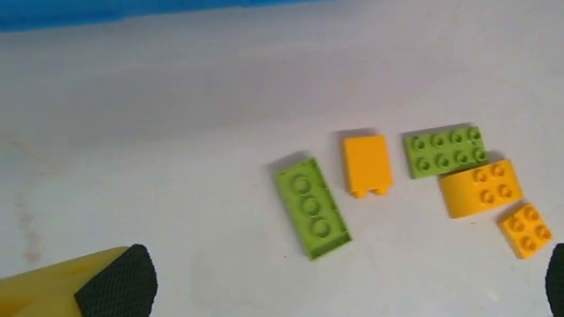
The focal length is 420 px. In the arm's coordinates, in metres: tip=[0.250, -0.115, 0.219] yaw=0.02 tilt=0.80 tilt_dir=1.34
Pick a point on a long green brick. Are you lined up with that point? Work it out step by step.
Long green brick: at (312, 208)
Spot straight below the gripper: (276, 257)
Offset right in the image ≈ 0.023 m
Offset up in the image ≈ 0.032 m
Image right, in the arm's axes = (cos(yaw), sin(yaw)) = (cos(0.02), sin(0.02)) = (1.000, 0.020)
Image up, in the arm's axes = (-sin(yaw), cos(yaw)) = (-0.020, 1.000)
Move = offset right · image right + offset up · image up = 0.023 · (1.000, 0.020) + 0.032 · (-0.020, 1.000) = (0.022, 0.032) m
Target = tip + move = (0.250, -0.115) + (0.022, 0.032) = (0.272, -0.083) m
Length of the move = √(0.022² + 0.032²) = 0.039 m
Lined up (within 0.02 m)? 0.039 ≥ 0.02, so no
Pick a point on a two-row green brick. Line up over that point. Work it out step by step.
Two-row green brick: at (445, 151)
Spot straight below the gripper: (276, 257)
Offset right in the image ≈ 0.126 m
Offset up in the image ≈ 0.076 m
Image right, in the arm's axes = (cos(yaw), sin(yaw)) = (cos(0.02), sin(0.02)) = (1.000, 0.020)
Image up, in the arm's axes = (-sin(yaw), cos(yaw)) = (-0.020, 1.000)
Move = offset right · image right + offset up · image up = 0.126 · (1.000, 0.020) + 0.076 · (-0.020, 1.000) = (0.124, 0.079) m
Target = tip + move = (0.250, -0.115) + (0.124, 0.079) = (0.374, -0.036) m
Length of the move = √(0.124² + 0.079²) = 0.147 m
Lined up before moving (within 0.02 m)? 0.147 ≥ 0.02, so no
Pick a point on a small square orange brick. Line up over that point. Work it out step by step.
Small square orange brick: at (526, 228)
Spot straight below the gripper: (276, 257)
Offset right in the image ≈ 0.186 m
Offset up in the image ≈ 0.017 m
Image right, in the arm's axes = (cos(yaw), sin(yaw)) = (cos(0.02), sin(0.02)) = (1.000, 0.020)
Image up, in the arm's axes = (-sin(yaw), cos(yaw)) = (-0.020, 1.000)
Move = offset right · image right + offset up · image up = 0.186 · (1.000, 0.020) + 0.017 · (-0.020, 1.000) = (0.186, 0.021) m
Target = tip + move = (0.250, -0.115) + (0.186, 0.021) = (0.436, -0.094) m
Length of the move = √(0.186² + 0.021²) = 0.187 m
Lined up before moving (within 0.02 m)? 0.187 ≥ 0.02, so no
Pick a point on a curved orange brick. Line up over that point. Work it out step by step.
Curved orange brick: at (481, 189)
Spot straight below the gripper: (276, 257)
Offset right in the image ≈ 0.147 m
Offset up in the image ≈ 0.046 m
Image right, in the arm's axes = (cos(yaw), sin(yaw)) = (cos(0.02), sin(0.02)) = (1.000, 0.020)
Image up, in the arm's axes = (-sin(yaw), cos(yaw)) = (-0.020, 1.000)
Move = offset right · image right + offset up · image up = 0.147 · (1.000, 0.020) + 0.046 · (-0.020, 1.000) = (0.146, 0.049) m
Target = tip + move = (0.250, -0.115) + (0.146, 0.049) = (0.396, -0.066) m
Length of the move = √(0.146² + 0.049²) = 0.154 m
Lined up before moving (within 0.02 m)? 0.154 ≥ 0.02, so no
